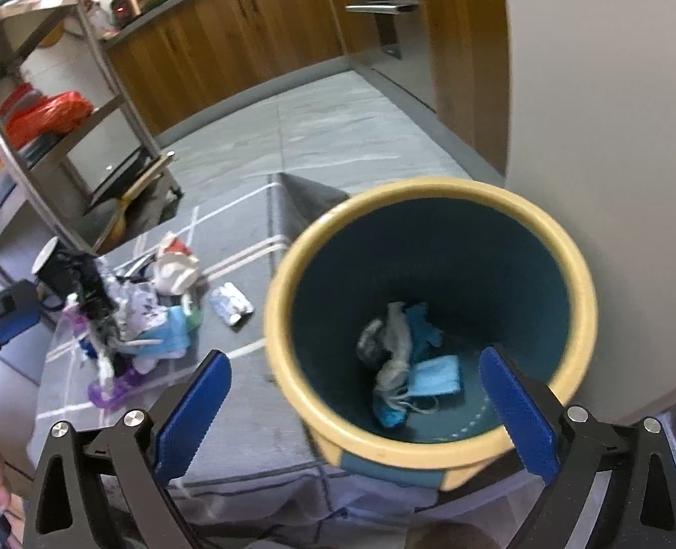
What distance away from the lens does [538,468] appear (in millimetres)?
58

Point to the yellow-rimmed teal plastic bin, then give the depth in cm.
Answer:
(432, 315), 41.4 cm

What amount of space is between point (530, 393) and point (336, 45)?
1.76m

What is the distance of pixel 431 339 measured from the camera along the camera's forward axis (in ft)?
1.32

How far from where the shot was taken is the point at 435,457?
14.6 centimetres

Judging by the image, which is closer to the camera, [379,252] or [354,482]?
[354,482]

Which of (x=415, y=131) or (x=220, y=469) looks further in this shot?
(x=415, y=131)

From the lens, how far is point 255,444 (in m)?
0.21

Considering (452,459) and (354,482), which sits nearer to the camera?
(452,459)

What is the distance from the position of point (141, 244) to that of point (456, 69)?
0.66m

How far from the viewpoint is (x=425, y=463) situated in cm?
14.5

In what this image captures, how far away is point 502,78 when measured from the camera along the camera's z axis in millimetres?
354

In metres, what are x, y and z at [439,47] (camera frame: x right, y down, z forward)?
(0.202, -0.467, 0.486)

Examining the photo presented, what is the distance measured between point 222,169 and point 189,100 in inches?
29.83

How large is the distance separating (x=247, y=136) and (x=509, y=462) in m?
1.35

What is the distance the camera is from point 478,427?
0.34 metres

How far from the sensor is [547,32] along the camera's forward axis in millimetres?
139

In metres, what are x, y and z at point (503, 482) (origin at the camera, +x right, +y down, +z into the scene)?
(0.213, 0.279, 0.297)
